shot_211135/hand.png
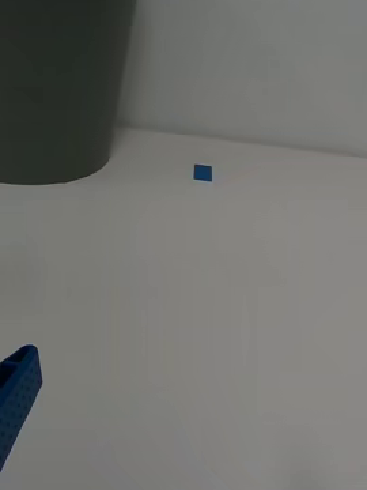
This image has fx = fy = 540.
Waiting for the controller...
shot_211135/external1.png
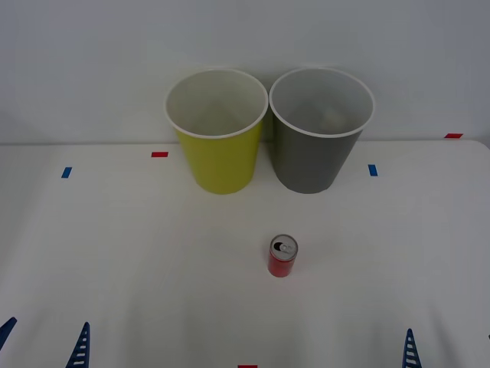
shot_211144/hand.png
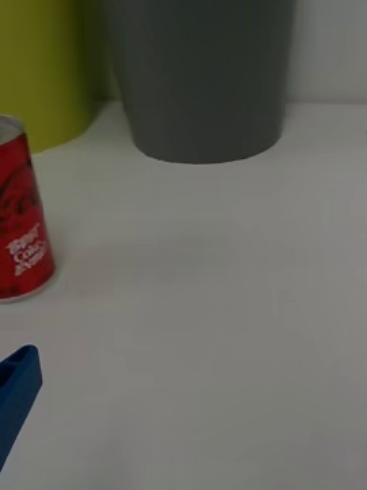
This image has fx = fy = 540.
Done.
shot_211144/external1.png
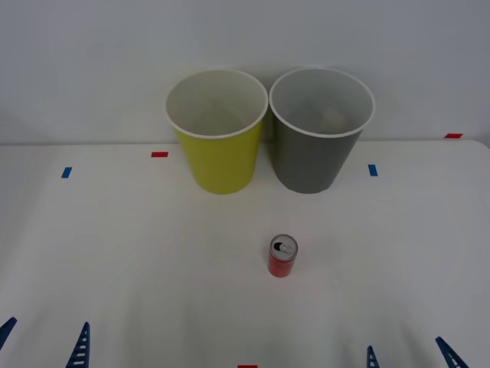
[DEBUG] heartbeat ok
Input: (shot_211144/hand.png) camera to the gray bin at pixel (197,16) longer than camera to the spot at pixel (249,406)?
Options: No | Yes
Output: Yes
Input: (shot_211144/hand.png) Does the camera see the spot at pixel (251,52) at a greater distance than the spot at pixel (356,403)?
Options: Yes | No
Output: Yes
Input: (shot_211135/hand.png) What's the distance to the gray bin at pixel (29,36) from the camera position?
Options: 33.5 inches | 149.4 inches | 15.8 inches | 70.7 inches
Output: 15.8 inches
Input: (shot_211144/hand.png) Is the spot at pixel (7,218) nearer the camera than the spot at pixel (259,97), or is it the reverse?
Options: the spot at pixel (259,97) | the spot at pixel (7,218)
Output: the spot at pixel (7,218)
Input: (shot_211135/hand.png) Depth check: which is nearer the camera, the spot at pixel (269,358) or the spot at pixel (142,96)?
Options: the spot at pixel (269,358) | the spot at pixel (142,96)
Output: the spot at pixel (269,358)
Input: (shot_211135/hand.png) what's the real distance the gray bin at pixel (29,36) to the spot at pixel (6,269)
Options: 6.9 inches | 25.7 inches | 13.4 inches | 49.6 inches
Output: 6.9 inches
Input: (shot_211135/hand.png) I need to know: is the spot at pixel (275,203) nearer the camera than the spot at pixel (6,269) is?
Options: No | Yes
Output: No
